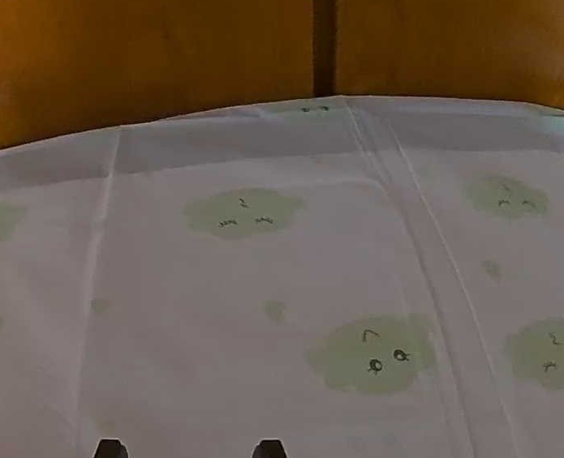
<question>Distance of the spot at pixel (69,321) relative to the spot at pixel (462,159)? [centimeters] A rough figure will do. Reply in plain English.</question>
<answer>As the crow flies, the spot at pixel (462,159) to the spot at pixel (69,321) is 28 cm.</answer>
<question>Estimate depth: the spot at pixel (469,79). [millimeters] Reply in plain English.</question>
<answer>Looking through the camera, the spot at pixel (469,79) is about 404 mm away.</answer>
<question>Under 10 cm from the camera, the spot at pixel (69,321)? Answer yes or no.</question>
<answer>no</answer>
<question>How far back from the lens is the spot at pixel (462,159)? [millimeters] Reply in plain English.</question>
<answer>The z-distance from the camera to the spot at pixel (462,159) is 345 mm.</answer>
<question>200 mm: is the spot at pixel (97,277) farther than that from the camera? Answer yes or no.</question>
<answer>yes</answer>
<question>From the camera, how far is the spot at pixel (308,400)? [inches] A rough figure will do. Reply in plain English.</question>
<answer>The distance from the camera to the spot at pixel (308,400) is 8 in.</answer>
